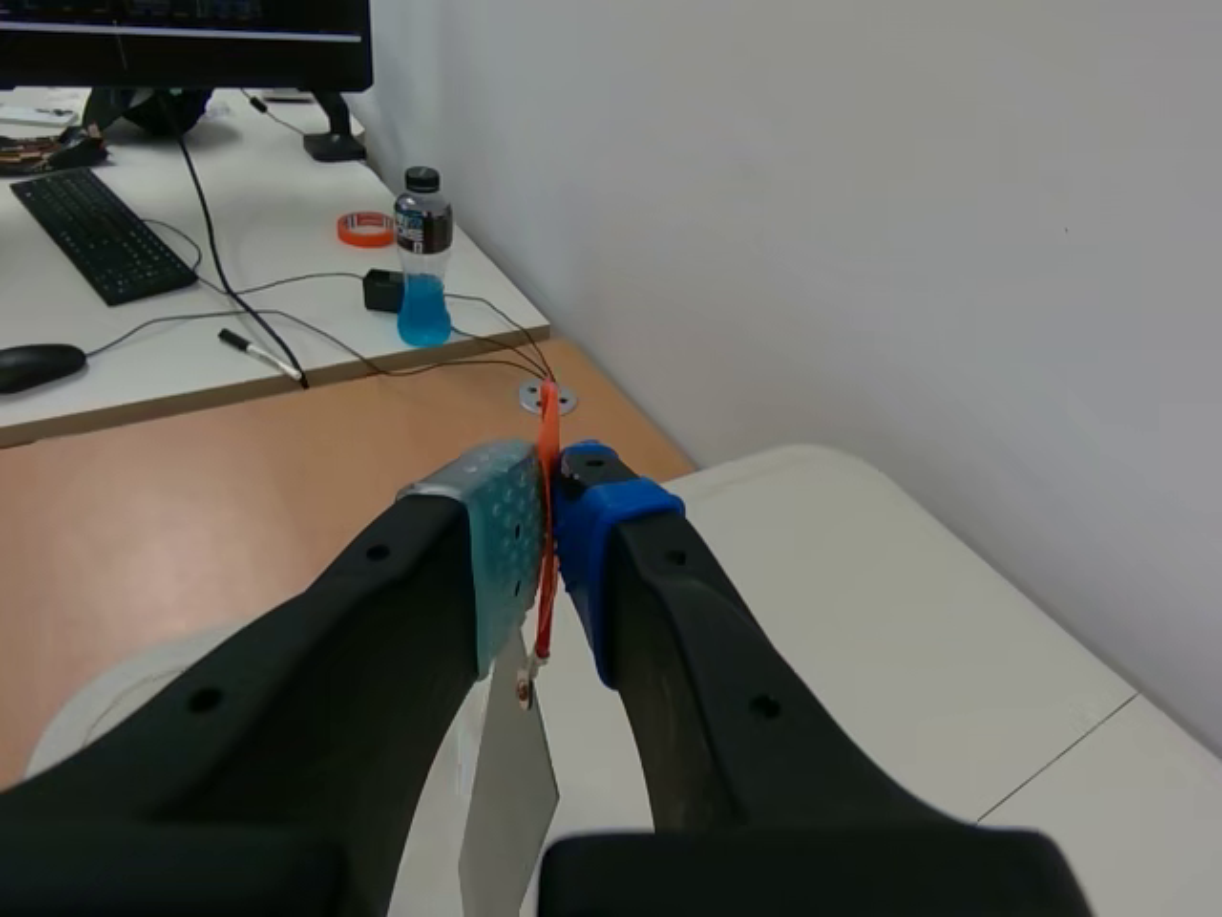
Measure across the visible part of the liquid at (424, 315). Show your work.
Physical size ≈ 9.2 cm
Opposite edges: (424, 276), (424, 346)
Size in pixels = 346 - 276 = 70 px
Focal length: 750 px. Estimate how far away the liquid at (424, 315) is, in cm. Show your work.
Distance from the camera = focal length * physical size / size in pixels = 750 * 9.2 / 70 = 98.6 cm
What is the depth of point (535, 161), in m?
1.02
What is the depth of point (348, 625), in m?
0.07
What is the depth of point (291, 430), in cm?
84.1
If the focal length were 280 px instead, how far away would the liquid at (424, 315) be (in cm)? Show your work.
Distance from the camera = focal length * physical size / size in pixels = 280 * 9.2 / 70 = 36.8 cm
